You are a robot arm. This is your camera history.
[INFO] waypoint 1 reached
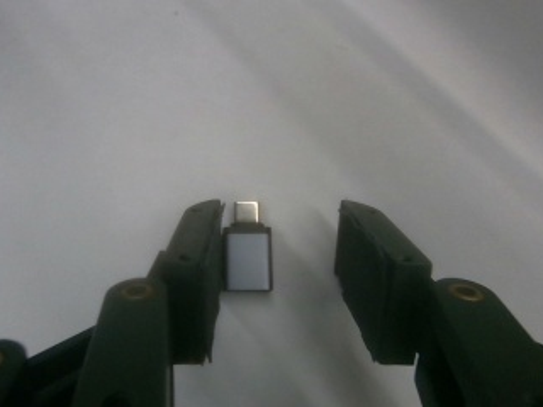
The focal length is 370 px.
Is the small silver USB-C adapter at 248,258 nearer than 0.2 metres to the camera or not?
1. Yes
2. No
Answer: 1
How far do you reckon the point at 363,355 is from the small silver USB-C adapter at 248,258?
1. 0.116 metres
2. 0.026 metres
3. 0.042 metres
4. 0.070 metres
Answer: 3
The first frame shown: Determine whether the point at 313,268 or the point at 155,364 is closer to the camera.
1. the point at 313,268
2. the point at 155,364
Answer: 2
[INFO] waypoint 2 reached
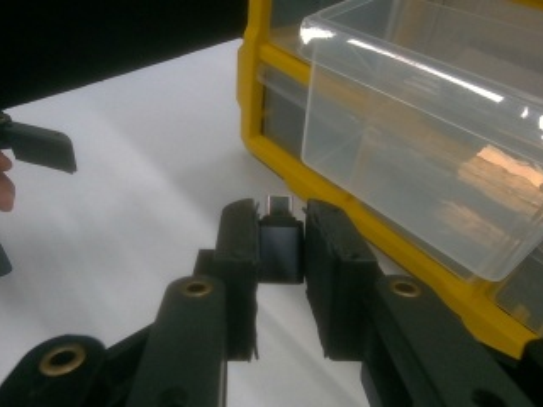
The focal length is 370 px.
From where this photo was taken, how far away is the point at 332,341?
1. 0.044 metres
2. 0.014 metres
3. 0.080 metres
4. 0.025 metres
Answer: 3
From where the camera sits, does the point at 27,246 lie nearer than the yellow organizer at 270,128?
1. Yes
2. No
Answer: 1
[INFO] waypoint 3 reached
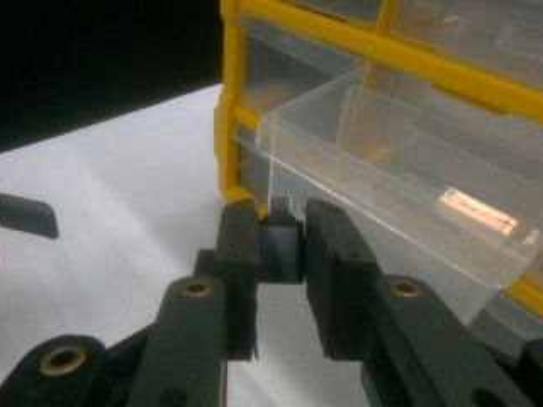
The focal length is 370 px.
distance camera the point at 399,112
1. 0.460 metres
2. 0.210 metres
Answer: 2
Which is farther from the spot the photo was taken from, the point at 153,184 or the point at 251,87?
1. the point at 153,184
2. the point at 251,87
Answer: 1
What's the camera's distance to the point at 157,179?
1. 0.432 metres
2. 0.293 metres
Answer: 1
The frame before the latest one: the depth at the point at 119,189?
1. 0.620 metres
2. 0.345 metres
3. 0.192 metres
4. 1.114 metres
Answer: 2
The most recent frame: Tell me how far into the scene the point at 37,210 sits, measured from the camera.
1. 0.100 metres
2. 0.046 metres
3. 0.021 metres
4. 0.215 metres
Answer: 4
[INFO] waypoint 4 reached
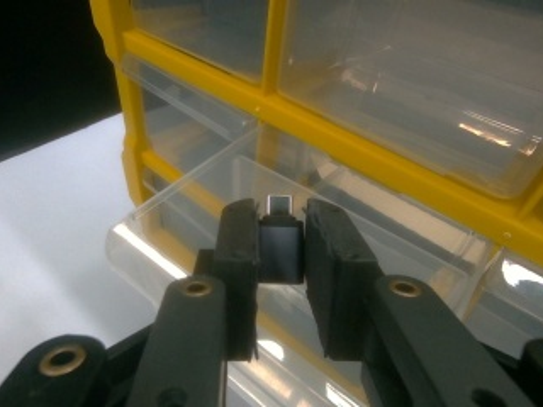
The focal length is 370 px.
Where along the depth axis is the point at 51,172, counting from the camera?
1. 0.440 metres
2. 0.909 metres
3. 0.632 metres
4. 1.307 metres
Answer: 1
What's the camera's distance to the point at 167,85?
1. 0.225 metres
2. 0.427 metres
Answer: 1
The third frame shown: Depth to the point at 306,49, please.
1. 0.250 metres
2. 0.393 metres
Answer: 1
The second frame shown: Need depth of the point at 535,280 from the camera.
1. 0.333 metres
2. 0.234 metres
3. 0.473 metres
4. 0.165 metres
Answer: 2
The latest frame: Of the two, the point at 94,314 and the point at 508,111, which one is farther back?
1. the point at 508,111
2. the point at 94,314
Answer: 2
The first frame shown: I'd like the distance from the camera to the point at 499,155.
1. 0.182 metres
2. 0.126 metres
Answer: 2
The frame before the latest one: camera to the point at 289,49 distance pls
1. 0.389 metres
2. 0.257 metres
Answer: 2
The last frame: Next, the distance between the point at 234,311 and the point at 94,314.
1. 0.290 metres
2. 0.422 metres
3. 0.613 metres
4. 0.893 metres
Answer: 1
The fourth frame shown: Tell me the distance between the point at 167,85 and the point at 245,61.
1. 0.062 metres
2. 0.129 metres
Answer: 1
